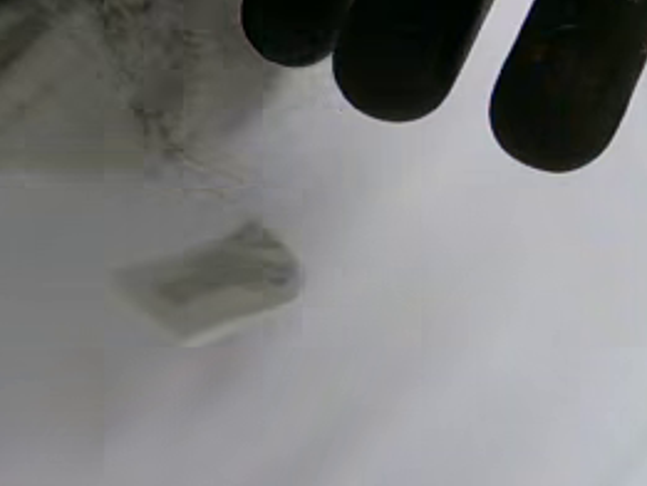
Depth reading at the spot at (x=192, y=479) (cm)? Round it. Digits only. 25
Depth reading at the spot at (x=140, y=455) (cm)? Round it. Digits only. 24
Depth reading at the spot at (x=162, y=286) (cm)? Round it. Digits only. 25
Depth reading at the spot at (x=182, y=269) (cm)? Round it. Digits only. 26
